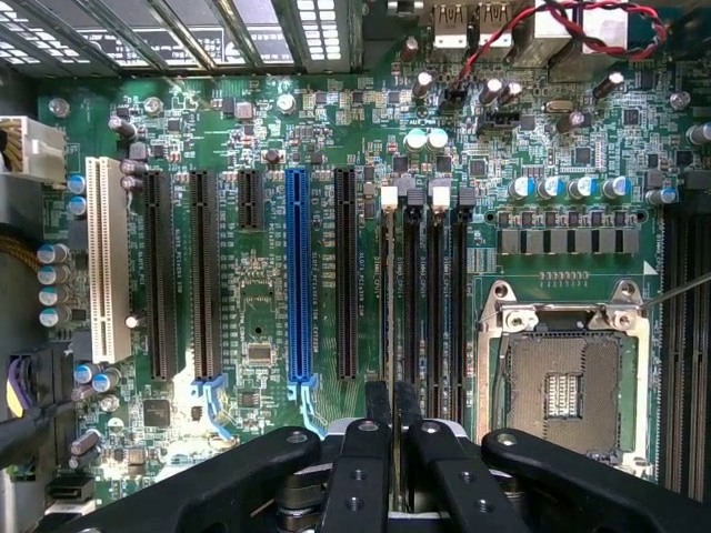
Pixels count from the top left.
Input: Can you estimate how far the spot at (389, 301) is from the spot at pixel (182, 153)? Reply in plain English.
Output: Roughly 4 inches in a straight line.
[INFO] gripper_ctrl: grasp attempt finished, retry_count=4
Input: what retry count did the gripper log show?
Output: 4 retries
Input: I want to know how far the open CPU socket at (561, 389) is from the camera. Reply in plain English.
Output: Somewhere near 8 inches.
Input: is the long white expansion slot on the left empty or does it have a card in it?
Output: It's empty, with no card plugged in.
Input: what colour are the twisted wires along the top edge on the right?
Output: They're red and black.
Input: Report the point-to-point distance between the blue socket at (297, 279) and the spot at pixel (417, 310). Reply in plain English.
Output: They're about 2 inches apart.
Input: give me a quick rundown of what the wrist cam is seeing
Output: It's looking into a computer case at a green circuit board with a row of expansion slots on the left, memory slots in the middle and a square metal-framed socket on the right. Metal slot covers and ports run along the top. The black gripper comes in from the bottom with its fingers close together near the memory slots.
